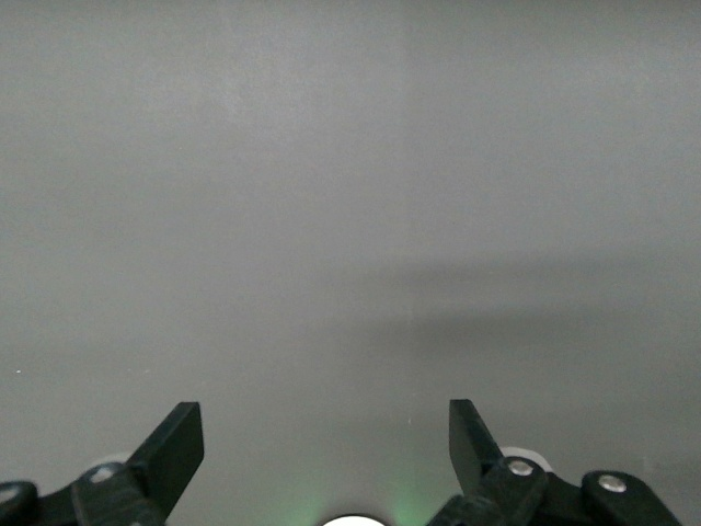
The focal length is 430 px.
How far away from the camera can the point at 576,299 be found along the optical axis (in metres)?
0.579

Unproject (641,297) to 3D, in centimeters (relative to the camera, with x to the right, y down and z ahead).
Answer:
(39.4, 4.1, 57.8)

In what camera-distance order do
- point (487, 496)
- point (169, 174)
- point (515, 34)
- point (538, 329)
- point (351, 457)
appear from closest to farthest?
point (487, 496)
point (515, 34)
point (169, 174)
point (538, 329)
point (351, 457)

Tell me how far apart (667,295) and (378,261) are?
400mm

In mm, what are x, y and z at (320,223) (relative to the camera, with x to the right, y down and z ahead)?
(-44, -59, 558)

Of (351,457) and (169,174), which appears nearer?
(169,174)

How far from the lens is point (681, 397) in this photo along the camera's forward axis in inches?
24.12

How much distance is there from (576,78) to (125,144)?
56.8 centimetres

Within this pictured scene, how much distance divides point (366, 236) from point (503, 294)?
0.668 ft

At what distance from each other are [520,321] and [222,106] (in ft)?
1.591

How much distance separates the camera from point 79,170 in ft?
1.788

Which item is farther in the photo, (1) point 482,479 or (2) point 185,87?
(2) point 185,87

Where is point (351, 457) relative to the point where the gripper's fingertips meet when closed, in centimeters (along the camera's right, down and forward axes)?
(0.6, 22.6, 47.9)

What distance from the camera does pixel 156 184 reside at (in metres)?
0.549

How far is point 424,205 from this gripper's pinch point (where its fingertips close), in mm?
425

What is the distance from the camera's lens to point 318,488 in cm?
65.8

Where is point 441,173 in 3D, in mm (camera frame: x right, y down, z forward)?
(112, -120, 542)

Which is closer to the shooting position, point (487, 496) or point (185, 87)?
point (487, 496)

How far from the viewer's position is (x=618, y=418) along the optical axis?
0.622 metres

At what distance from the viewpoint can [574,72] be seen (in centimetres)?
51.1

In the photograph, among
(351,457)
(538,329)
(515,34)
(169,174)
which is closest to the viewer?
(515,34)

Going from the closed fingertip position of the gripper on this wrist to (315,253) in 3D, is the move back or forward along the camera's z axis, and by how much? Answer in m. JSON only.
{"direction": "forward", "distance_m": 0.404}

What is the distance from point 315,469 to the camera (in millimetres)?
649

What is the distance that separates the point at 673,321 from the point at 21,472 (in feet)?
3.259

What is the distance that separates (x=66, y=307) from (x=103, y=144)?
0.235m

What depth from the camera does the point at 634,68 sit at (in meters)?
0.510

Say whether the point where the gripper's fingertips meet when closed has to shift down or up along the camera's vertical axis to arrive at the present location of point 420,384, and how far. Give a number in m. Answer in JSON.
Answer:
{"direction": "down", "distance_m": 0.106}
